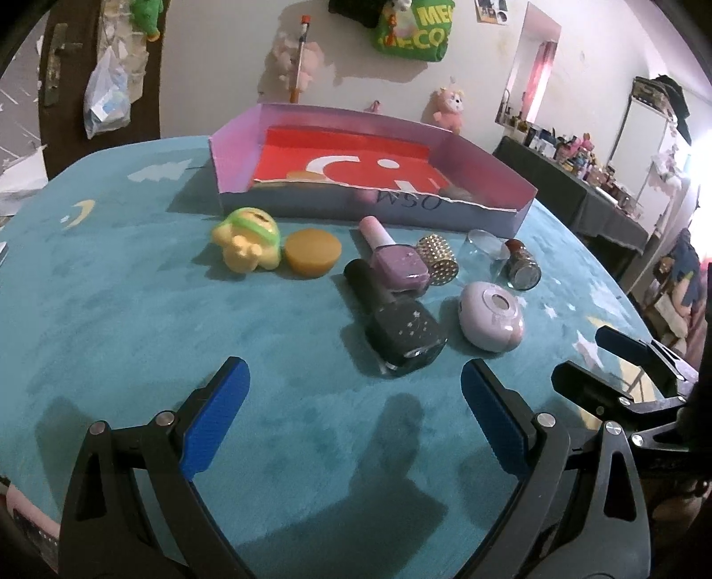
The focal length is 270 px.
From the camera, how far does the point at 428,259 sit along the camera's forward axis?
186 mm

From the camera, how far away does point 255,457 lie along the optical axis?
0.09 m

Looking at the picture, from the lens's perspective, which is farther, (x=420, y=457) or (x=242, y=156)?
(x=242, y=156)

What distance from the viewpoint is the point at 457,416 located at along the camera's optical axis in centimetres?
12.2

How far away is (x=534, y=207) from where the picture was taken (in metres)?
0.42

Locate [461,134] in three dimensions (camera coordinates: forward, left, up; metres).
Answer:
(1.255, -0.588, 0.814)

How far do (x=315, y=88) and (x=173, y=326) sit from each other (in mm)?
1270

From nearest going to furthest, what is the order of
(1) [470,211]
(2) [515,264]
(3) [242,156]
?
(2) [515,264] → (1) [470,211] → (3) [242,156]

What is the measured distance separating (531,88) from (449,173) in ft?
4.73

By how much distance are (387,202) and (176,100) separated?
136.7 cm

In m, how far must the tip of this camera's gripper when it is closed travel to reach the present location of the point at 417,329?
0.04

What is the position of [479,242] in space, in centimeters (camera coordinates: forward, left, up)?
(19.1, -9.5, 3.1)

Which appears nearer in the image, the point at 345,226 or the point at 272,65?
the point at 345,226

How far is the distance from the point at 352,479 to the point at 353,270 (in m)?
0.12

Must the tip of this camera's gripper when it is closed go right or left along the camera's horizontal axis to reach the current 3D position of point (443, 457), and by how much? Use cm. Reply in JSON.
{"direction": "right", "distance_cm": 4.2}

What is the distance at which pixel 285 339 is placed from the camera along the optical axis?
5.51 inches

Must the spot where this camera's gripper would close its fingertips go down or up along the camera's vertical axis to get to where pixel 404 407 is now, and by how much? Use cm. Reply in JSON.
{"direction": "down", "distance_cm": 2.5}

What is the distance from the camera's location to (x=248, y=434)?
0.10 metres

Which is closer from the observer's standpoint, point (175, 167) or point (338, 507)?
point (338, 507)

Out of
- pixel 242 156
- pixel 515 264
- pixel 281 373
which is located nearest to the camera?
pixel 281 373

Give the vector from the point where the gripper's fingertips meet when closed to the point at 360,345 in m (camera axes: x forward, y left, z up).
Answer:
(0.015, -0.004, 0.002)

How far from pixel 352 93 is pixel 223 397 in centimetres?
134.0

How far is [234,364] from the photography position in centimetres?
10.0

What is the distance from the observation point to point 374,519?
0.267 feet

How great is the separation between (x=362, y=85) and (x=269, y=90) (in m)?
0.43

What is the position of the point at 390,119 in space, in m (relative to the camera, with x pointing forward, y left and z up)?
(0.365, -0.056, 0.252)

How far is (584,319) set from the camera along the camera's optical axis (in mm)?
201
